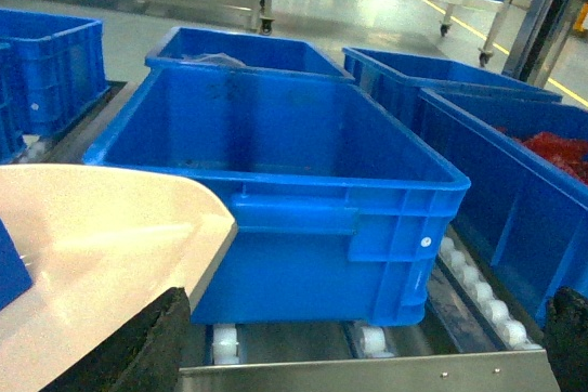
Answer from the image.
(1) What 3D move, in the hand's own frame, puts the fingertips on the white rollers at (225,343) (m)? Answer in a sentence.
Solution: 0.099 m left, 0.232 m down and 0.210 m forward to get there.
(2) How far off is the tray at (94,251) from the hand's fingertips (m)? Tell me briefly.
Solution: Approximately 0.229 m.
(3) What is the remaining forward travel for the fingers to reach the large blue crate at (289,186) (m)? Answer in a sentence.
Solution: It's 0.225 m.
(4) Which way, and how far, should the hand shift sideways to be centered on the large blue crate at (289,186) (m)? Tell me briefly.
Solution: About 0.034 m left.
